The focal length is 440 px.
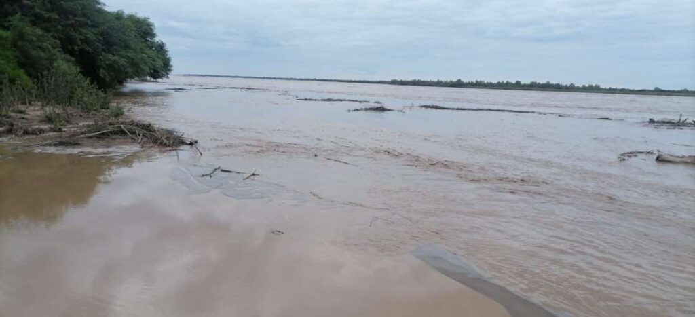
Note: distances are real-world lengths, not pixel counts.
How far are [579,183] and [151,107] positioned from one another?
19.6 m

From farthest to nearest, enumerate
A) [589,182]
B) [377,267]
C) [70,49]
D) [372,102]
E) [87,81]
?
[372,102]
[70,49]
[87,81]
[589,182]
[377,267]

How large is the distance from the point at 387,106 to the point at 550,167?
22363 mm

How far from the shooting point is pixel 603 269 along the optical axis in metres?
4.34

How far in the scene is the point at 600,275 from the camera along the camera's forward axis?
13.7 ft

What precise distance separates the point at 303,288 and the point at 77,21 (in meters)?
27.9

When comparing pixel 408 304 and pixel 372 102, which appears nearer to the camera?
pixel 408 304

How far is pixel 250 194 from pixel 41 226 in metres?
2.59

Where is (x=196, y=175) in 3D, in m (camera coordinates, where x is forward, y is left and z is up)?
(7.48, 2.56, -0.29)

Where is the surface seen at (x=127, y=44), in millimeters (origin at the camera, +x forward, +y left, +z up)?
(30641, 15296, 7919)

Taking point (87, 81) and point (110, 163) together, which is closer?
point (110, 163)

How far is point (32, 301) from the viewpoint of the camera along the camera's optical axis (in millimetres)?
3102

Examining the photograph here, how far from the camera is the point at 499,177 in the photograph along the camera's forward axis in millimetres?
8703

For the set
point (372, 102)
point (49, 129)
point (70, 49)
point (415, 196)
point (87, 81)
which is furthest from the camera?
point (372, 102)

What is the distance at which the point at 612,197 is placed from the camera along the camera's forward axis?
24.5ft

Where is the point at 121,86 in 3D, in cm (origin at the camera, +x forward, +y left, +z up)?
(4288, 2200, 699)

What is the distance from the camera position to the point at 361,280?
12.6 ft

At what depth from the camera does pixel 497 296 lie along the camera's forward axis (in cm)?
367

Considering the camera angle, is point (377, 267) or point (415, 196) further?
point (415, 196)

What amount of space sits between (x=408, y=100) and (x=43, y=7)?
2906 centimetres

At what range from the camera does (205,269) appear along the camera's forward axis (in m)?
3.81

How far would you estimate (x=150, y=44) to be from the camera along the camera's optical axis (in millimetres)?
44594

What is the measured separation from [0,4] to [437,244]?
2779cm
